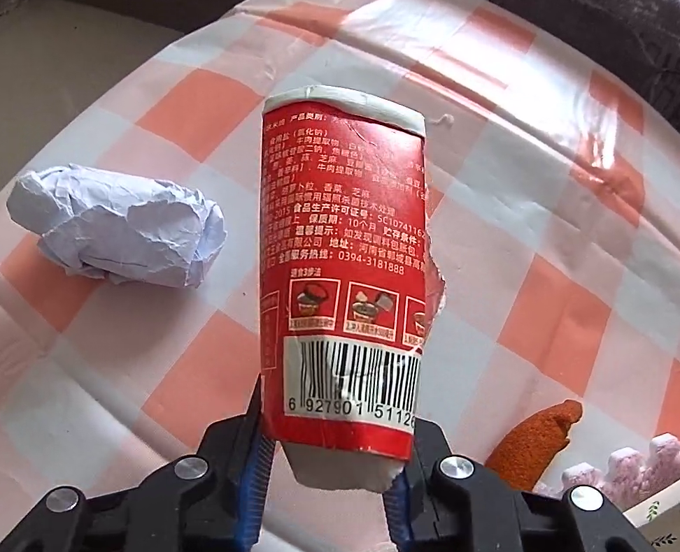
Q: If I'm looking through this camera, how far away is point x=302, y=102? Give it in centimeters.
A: ~10.0 cm
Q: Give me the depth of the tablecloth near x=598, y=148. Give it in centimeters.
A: ~23.7 cm
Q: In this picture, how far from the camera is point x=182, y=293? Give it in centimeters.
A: ~18.3 cm
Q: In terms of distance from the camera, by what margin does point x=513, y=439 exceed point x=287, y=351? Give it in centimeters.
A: ~7.6 cm
